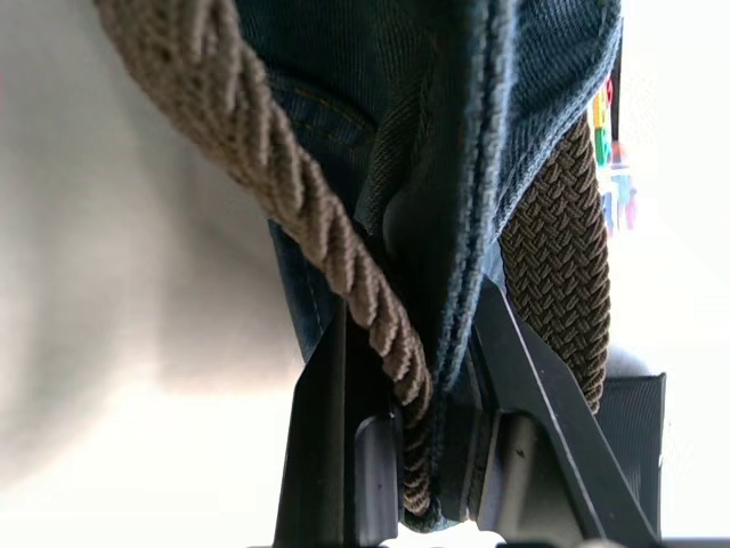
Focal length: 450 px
### What's the camera's distance to point column 549, row 62?
A) 2.1 centimeters
B) 4.2 centimeters
C) 8.6 centimeters
D) 1.0 centimeters
C)

### What distance is point column 471, row 377 from the camera at?
A) 3.1 centimeters
B) 6.1 centimeters
B)

### Compared to point column 189, row 65, how much farther from the lens is point column 342, row 136?
A) 10.4 centimeters
B) 6.4 centimeters
C) 16.8 centimeters
D) 4.0 centimeters
B)

